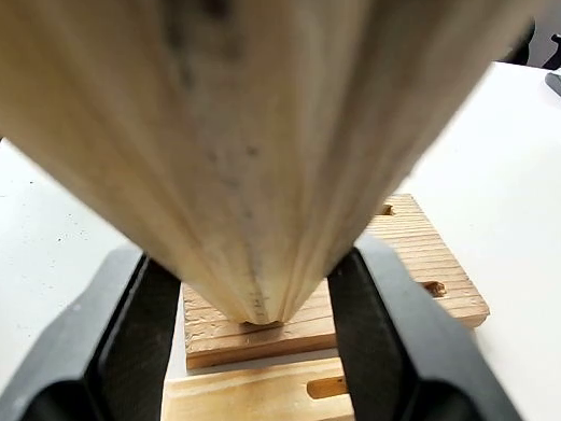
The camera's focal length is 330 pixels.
[INFO] 3D distance between pixel column 150, row 157 and pixel column 28, row 75 (centimeters): 1.6
[INFO] viewer distance to pixel column 53, row 223 (centimeters): 24.8
[INFO] camera range to pixel column 215, row 418 (centimeters): 16.2
[INFO] pixel column 28, row 75 observed depth (centimeters): 3.6
[INFO] measured distance pixel column 279, row 120 to pixel column 13, row 283 (centimeters): 25.5
[INFO] more distant: pixel column 316, row 417 or pixel column 13, row 283: pixel column 13, row 283
[INFO] depth reading for pixel column 279, row 120 (centimeters): 4.3
[INFO] distance camera to pixel column 150, row 157 (centimeters): 4.6
